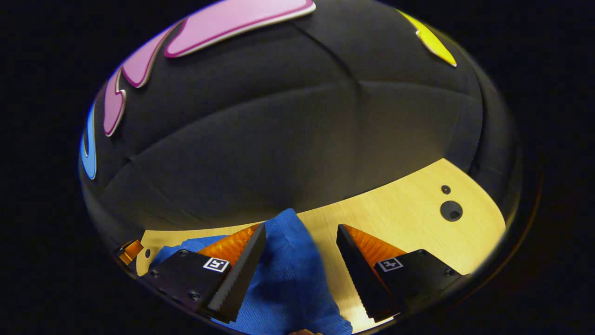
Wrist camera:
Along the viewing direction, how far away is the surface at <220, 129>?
133 mm
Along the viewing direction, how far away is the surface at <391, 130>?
174 mm
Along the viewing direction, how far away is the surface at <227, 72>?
96 mm
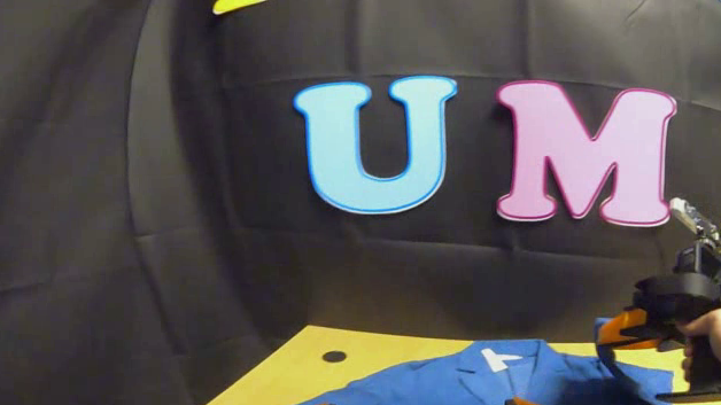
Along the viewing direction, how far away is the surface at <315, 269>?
861 mm
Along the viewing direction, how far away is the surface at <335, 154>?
786 mm
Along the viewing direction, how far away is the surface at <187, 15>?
832 mm
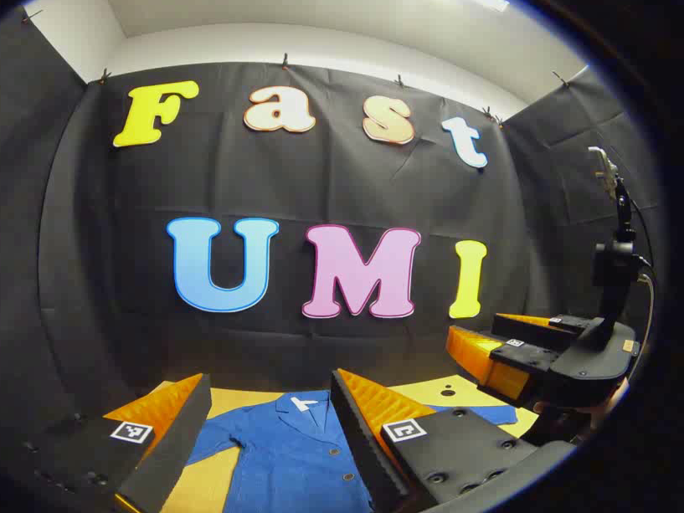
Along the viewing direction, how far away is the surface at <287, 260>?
783 mm
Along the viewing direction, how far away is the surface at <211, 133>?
725 mm
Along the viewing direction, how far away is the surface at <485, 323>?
951 mm
